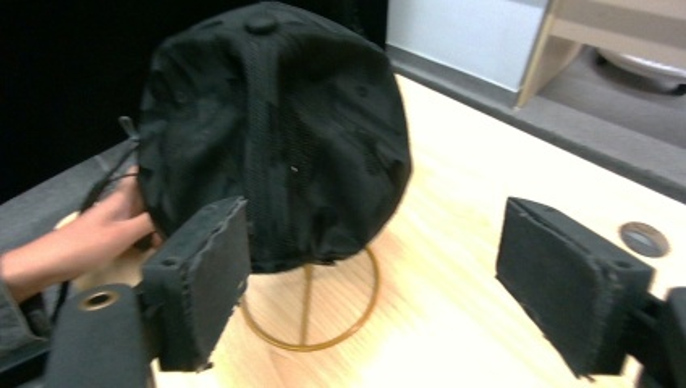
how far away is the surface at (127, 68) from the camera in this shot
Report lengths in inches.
Estimated at 50.5 inches.
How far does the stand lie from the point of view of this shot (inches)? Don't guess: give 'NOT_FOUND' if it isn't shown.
13.7 inches, roughly.
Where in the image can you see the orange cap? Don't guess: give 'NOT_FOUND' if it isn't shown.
NOT_FOUND
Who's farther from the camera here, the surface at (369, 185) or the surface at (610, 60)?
The surface at (610, 60) is further.
